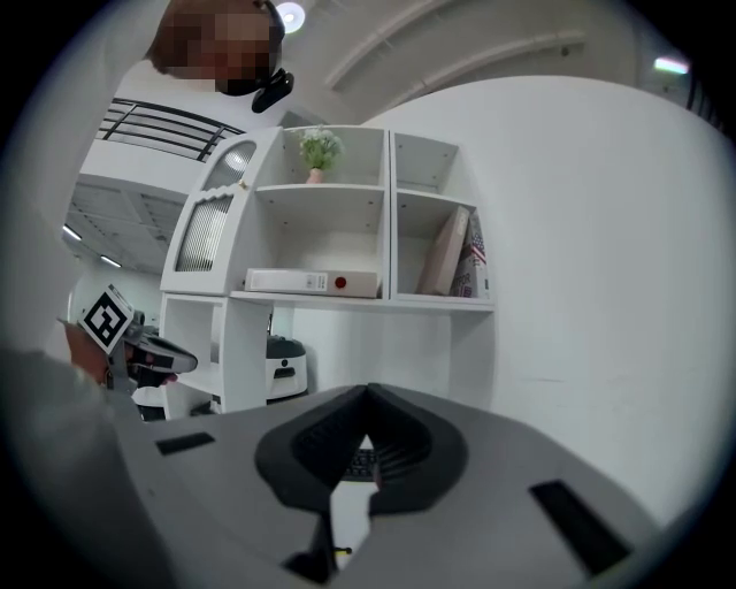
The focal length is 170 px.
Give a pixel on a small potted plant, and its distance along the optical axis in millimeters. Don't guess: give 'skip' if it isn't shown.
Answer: (316,151), 475 mm
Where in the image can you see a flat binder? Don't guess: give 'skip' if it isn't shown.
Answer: (312,282)
